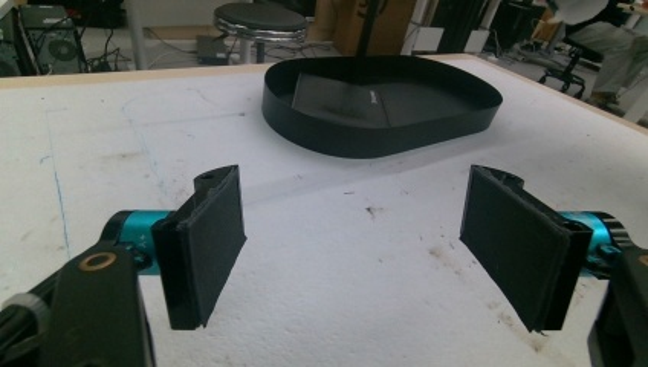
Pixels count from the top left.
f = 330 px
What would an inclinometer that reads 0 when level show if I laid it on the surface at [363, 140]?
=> 90 deg.
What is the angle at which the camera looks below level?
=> 37 deg.
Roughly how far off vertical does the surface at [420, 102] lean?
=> 88 deg.
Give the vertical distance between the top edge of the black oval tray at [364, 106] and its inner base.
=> 29mm.
